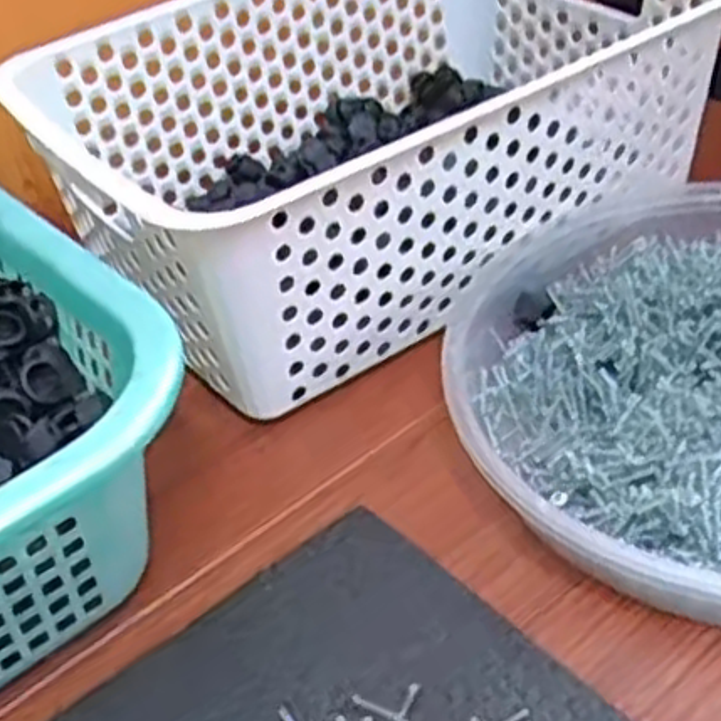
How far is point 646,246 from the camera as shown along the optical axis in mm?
473

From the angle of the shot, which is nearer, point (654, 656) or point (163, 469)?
point (654, 656)

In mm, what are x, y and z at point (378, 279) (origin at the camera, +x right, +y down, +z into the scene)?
(8, -33, 439)

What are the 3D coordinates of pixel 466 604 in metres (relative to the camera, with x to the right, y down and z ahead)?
(0.036, 0.084, 0.363)

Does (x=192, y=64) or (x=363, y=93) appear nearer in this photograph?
(x=192, y=64)

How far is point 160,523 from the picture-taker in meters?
0.42

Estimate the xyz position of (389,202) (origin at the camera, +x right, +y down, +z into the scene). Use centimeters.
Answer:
(1.1, -6.2, 41.9)

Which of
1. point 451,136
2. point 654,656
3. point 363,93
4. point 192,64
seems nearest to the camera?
point 654,656

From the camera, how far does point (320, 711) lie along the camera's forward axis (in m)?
0.34

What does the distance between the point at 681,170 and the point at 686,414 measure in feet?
0.58

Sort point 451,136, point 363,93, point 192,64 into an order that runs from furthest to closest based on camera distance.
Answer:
1. point 363,93
2. point 192,64
3. point 451,136

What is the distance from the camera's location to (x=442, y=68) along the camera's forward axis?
63.3 cm

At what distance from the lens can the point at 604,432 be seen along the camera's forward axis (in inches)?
15.67

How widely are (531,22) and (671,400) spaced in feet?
0.95

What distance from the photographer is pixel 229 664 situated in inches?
13.93

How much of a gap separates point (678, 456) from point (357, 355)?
0.14m

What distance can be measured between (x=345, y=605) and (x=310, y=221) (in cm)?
14.2

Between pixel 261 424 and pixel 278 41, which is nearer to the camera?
pixel 261 424

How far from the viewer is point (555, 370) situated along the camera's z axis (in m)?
0.44

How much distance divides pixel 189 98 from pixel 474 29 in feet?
0.59

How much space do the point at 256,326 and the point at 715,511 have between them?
184mm

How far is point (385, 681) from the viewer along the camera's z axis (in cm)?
34.3

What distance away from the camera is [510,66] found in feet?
2.07
